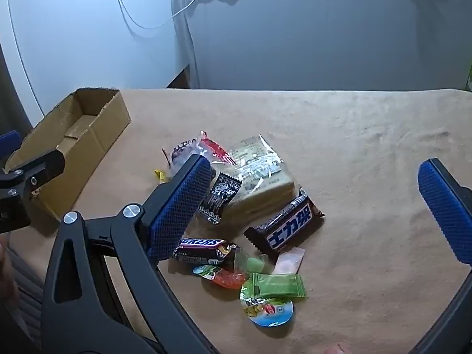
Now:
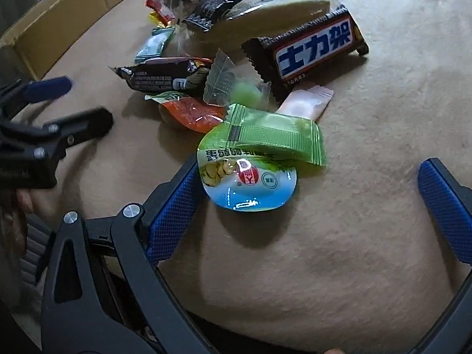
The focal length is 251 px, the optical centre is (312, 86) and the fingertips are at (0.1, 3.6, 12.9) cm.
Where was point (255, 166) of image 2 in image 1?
[272, 304]
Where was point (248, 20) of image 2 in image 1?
[241, 206]
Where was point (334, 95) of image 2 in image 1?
[305, 252]
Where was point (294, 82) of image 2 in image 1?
[280, 250]
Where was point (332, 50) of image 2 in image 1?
[300, 226]
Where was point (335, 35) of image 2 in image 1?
[301, 217]
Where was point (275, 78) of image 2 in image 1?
[268, 249]
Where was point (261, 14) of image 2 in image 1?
[249, 201]
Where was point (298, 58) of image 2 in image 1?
[280, 237]
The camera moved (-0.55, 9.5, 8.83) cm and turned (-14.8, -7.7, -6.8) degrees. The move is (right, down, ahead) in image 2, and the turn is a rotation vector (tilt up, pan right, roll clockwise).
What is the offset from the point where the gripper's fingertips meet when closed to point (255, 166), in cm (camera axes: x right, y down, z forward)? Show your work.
Match in image 1: (272, 304)
Lens distortion: too large to triangulate
Depth by eye ≈ 9.2 cm
Right of the camera ≈ -2.2 cm
Down from the camera ≈ 3.1 cm
Offset = (right, down, depth) − fingertips = (-2.2, 3.1, 9.2) − (0.1, 3.6, 12.9) = (-2.3, -0.5, -3.7) cm
Between the fingers? maybe
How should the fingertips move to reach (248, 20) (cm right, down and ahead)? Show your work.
Match in image 1: (241, 206)
Lens distortion: too large to triangulate
Depth by eye ≈ 16.0 cm
Right of the camera ≈ -4.3 cm
Down from the camera ≈ -4.5 cm
Offset = (right, down, depth) − fingertips = (-4.3, -4.5, 16.0) − (0.1, 3.6, 12.9) = (-4.4, -8.1, 3.1) cm
Between the fingers? no
